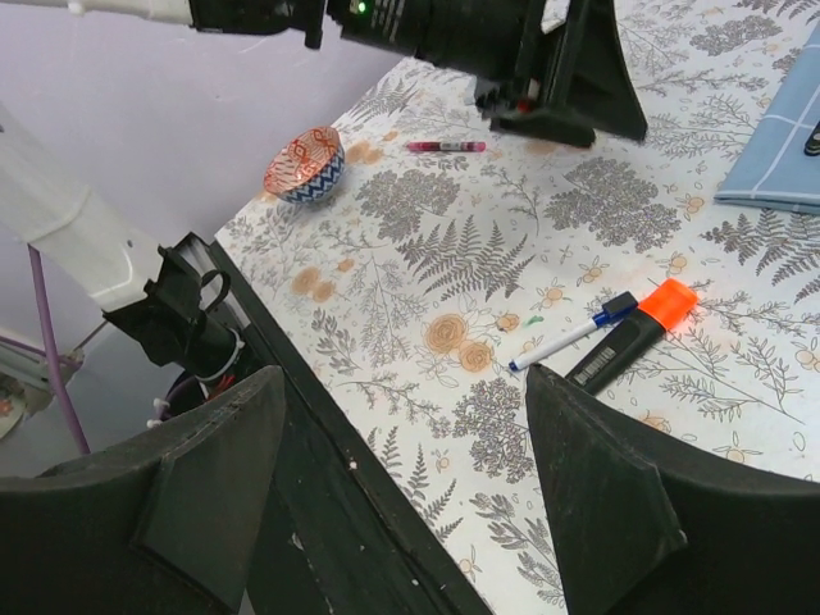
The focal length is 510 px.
Prompt: How far must I translate sideways so my jaws align with the bright orange cap at (673, 297)?
Response: Right by 0.182 m

Prompt: I'm aiming for the marker at (616, 308): left or right from here?
Response: Right

Prompt: Robot, how far forward along the gripper's axis is the bright orange cap at (673, 297) from your fingertips?
Response: 0.150 m

Prompt: Along the approach axis only, how far from the fingertips to the marker at (616, 308)?
Response: 0.157 m

